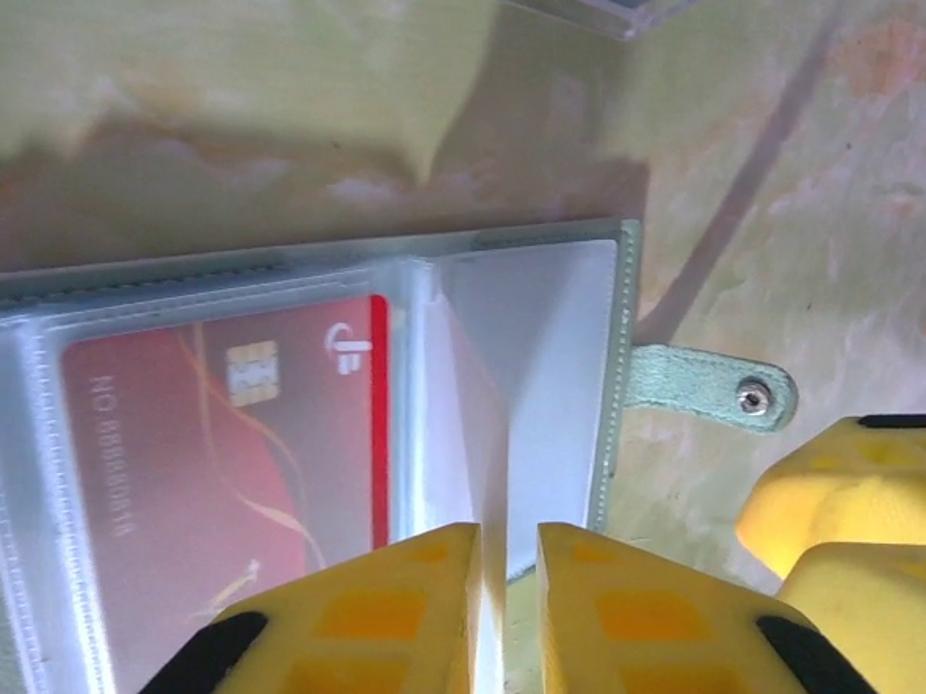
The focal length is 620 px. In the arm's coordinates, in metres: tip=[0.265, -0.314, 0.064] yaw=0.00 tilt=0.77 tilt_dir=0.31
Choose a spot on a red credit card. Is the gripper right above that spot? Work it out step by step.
Red credit card: at (231, 436)
Where the gripper would land: (371, 424)
Gap right in the picture ≈ -0.027 m
Gap up in the picture ≈ 0.007 m
Picture right, in the arm's axes = (cos(yaw), sin(yaw)) = (cos(0.00), sin(0.00)) = (1.000, 0.000)
Picture up, in the arm's axes = (-sin(yaw), cos(yaw)) = (0.000, 1.000)
Move = gap right × picture right + gap up × picture up = -0.027 × (1.000, 0.000) + 0.007 × (0.000, 1.000) = (-0.027, 0.007) m
New position = tip + move = (0.265, -0.314) + (-0.027, 0.007) = (0.238, -0.307) m
Distance to move = √((-0.027)² + 0.007²) = 0.028 m
Lined up (within 0.02 m)? 0.028 ≥ 0.02, so no
